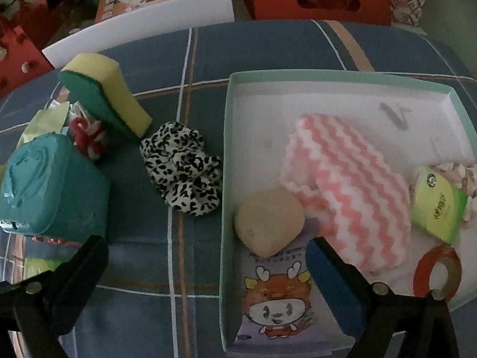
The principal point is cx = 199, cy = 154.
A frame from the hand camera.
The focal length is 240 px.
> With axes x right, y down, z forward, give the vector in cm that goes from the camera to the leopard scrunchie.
(-1.3, -0.1, 17.3)
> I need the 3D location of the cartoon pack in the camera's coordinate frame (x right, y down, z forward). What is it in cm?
(4.0, 8.4, 11.4)
